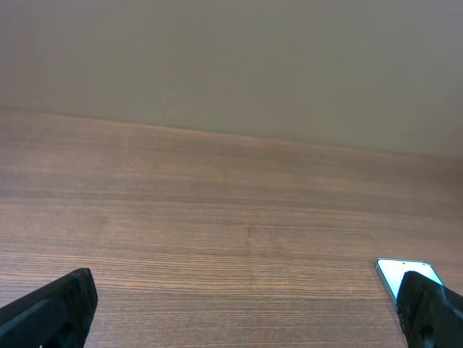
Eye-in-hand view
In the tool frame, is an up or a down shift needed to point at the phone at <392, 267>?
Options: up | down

down

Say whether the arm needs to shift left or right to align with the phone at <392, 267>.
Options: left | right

right

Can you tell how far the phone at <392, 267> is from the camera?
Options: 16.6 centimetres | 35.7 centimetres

35.7 centimetres

